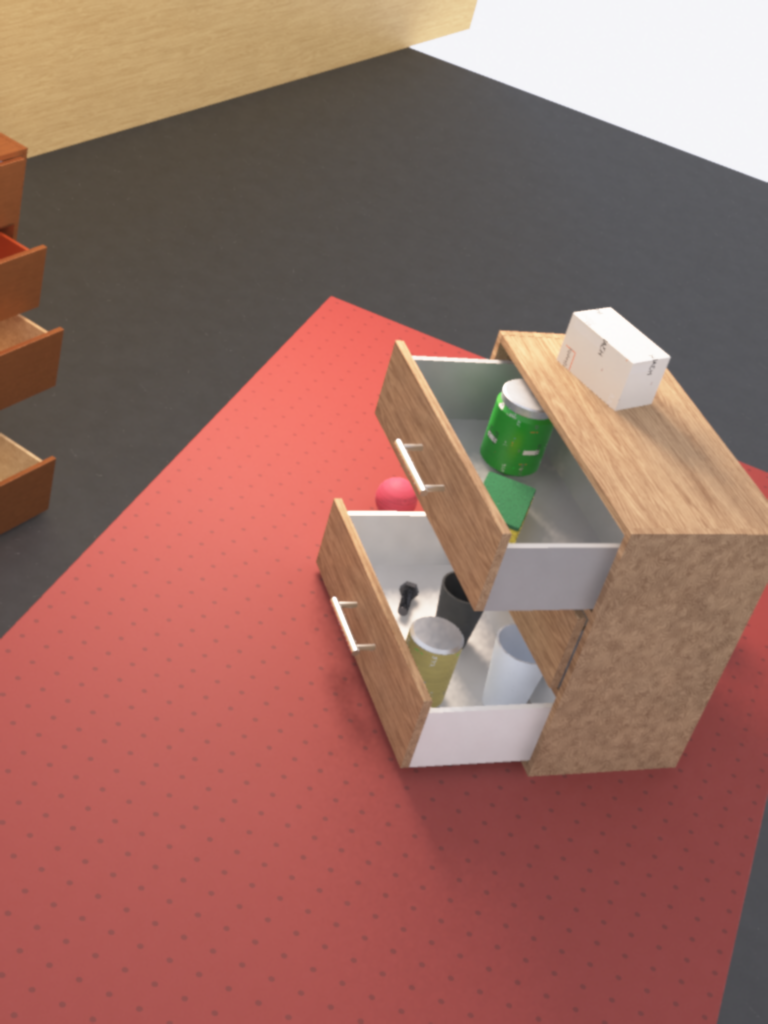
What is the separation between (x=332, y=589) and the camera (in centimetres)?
226.8

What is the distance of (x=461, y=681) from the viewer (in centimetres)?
219.8

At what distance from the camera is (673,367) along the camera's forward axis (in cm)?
504.5

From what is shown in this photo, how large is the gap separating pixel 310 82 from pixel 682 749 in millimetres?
4564

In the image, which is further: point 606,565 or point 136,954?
point 606,565

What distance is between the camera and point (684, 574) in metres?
1.938

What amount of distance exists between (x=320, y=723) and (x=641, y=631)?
1.430 feet

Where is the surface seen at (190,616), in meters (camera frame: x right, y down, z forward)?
(-0.266, 0.144, 2.189)

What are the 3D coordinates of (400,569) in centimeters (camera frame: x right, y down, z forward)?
(2.5, 8.6, 236.7)

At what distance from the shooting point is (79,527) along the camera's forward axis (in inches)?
144.91

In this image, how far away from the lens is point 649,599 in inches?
76.70

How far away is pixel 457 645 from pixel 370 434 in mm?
671

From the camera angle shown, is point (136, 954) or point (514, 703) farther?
point (514, 703)

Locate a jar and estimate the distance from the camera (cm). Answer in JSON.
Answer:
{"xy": [516, 431], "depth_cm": 209.9}

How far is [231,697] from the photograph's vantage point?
2.081 m

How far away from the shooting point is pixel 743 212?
623.6 cm

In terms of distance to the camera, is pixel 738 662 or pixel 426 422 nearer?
pixel 426 422

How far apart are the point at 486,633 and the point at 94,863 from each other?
71.7 centimetres

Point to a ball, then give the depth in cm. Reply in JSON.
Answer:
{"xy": [395, 496], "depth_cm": 244.4}
